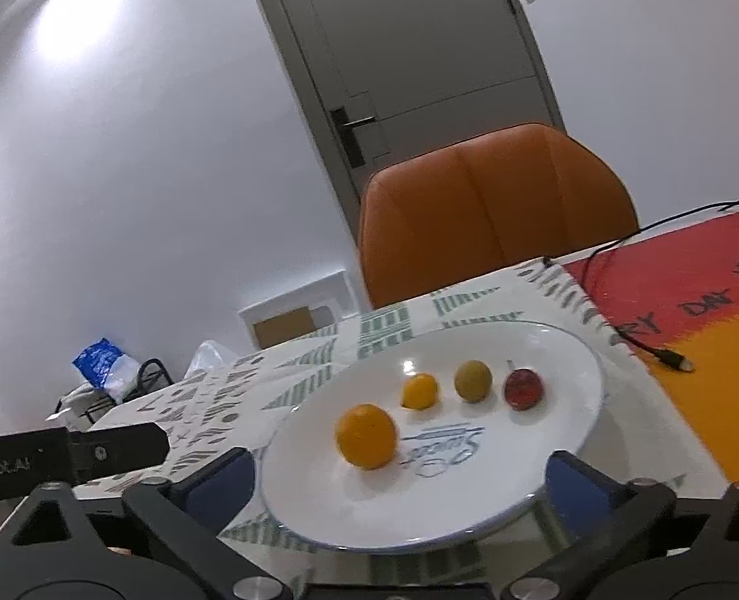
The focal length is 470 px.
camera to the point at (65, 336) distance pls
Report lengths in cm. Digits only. 195.0
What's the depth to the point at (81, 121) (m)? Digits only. 1.648
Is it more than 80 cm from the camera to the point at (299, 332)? yep
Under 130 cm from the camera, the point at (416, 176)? yep
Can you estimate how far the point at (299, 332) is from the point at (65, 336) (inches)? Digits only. 47.9
